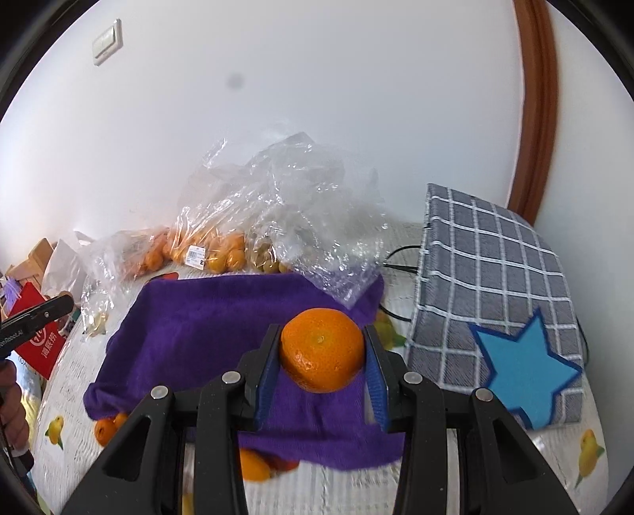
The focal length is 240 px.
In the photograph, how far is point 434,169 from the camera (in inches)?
15.13

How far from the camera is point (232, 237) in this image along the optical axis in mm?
395

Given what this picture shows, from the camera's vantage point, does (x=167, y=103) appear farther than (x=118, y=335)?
Yes

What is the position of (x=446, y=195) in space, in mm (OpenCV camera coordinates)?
(186, -111, 319)

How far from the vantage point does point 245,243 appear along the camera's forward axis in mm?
393

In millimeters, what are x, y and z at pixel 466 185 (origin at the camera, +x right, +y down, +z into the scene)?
(283, -163, 398)

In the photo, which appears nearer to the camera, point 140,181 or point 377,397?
point 377,397

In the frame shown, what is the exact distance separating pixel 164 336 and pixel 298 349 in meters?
0.289

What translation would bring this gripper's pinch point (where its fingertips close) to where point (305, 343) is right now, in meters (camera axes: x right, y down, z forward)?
(-0.008, -0.005, -0.028)

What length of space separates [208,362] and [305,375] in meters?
0.214

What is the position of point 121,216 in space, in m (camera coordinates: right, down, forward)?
(-0.510, -0.134, 0.452)

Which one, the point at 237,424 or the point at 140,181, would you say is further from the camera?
the point at 140,181

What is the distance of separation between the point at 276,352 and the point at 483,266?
28.2cm

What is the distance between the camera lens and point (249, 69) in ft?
0.920

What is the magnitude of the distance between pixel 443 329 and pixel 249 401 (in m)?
0.231

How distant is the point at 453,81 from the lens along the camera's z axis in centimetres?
27.1

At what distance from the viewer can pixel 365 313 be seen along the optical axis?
250 millimetres

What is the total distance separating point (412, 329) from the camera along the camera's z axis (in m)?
0.244

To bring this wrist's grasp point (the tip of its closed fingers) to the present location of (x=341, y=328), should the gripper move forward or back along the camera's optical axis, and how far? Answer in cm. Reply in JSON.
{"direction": "back", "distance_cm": 2.2}

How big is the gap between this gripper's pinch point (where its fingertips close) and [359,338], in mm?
27

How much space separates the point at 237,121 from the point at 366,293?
1.132 ft

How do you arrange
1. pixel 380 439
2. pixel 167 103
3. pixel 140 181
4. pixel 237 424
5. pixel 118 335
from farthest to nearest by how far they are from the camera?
pixel 140 181 > pixel 167 103 > pixel 118 335 > pixel 380 439 > pixel 237 424

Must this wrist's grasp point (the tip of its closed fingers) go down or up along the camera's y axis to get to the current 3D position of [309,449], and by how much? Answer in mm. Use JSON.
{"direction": "down", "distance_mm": 105}

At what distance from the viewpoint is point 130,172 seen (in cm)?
38.1

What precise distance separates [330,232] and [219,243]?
20.2 centimetres

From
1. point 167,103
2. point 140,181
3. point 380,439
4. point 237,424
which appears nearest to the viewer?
point 237,424

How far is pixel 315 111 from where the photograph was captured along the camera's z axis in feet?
1.090
